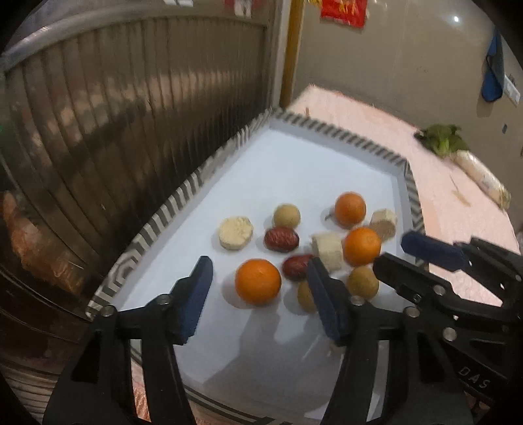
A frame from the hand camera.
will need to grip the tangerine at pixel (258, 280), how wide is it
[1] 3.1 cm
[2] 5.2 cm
1
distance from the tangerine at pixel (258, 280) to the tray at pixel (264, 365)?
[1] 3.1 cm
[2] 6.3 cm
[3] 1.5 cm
2
